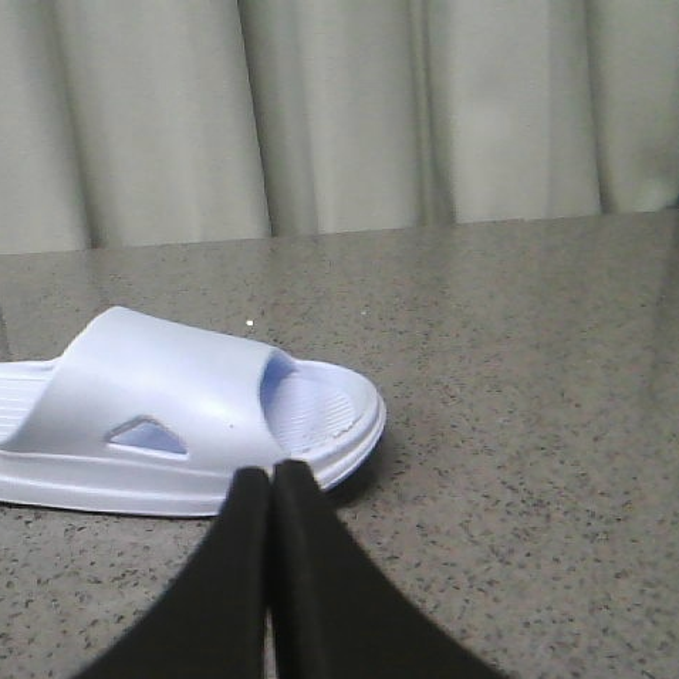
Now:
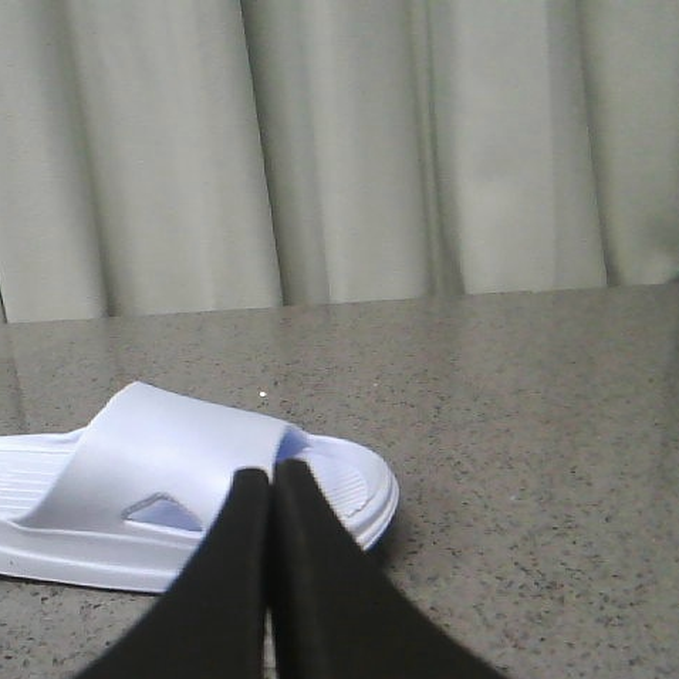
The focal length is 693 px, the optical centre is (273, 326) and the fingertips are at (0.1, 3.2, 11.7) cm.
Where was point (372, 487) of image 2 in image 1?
[359, 408]
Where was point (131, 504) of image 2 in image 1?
[113, 428]
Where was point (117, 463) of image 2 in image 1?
[98, 388]
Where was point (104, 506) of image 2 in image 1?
[85, 430]
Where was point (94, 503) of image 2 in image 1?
[75, 427]
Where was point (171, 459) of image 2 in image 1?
[155, 384]
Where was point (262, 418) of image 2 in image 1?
[247, 343]
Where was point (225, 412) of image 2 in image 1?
[209, 338]
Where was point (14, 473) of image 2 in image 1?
out of view
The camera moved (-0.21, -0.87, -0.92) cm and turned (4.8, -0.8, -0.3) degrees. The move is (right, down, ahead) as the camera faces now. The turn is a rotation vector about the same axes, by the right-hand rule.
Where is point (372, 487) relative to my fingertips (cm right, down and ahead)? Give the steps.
Same point in image 1: (359, 408)
Lens distortion: small, but the parallax is too slight for a reliable depth
Depth by eye: about 27.9 cm
Right of the camera = (x - centre x) * depth / focal length = (372 - 273) * 27.9 / 693 = 4.0 cm
Down from the camera = (y - centre y) * depth / focal length = (487 - 326) * 27.9 / 693 = 6.5 cm
From the fingertips = (right, down, depth) - fingertips = (4.0, 6.5, 27.9) - (0.1, 3.2, 11.7) = (3.9, 3.3, 16.2) cm
Is that point where the fingertips would close? no
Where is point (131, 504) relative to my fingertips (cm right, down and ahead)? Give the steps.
Same point in image 1: (113, 428)
Lens distortion: small
Corrected for the turn = (113, 428) rotated by (-4.8, 0.8, 0.3) degrees = (120, 487)
Parallax in y = 487 - 504 = -17 px
Pixels from centre = 487 - 326 = 161 px
Depth = (focal length * move down - pixels from centre * move ahead) / parallax = (693 * (-0.87) - 161 * (-0.92)) / (-17) = (-602.91 - (-148.12)) / (-17) = -454.79 / (-17) = 26.8 cm
Right of the camera = (x - centre x) * depth / focal length = (131 - 273) * 26.8 / 693 = -5.5 cm
Down from the camera = (y - centre y) * depth / focal length = (504 - 326) * 26.8 / 693 = 6.9 cm
From the fingertips = (right, down, depth) - fingertips = (-5.5, 6.9, 26.8) - (0.1, 3.2, 11.7) = (-5.6, 3.7, 15.1) cm
Is that point where the fingertips would close? no
